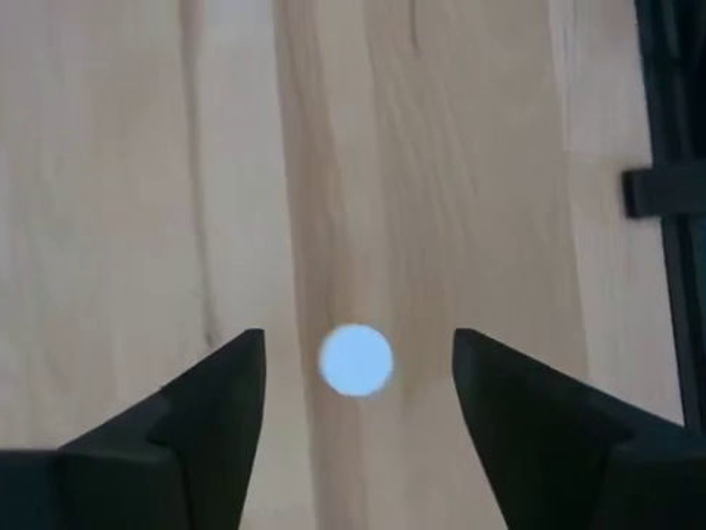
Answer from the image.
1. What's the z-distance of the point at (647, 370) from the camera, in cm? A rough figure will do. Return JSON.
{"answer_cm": 25}
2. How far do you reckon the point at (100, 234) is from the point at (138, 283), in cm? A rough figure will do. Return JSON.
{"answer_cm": 3}
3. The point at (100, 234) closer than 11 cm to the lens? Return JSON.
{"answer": false}
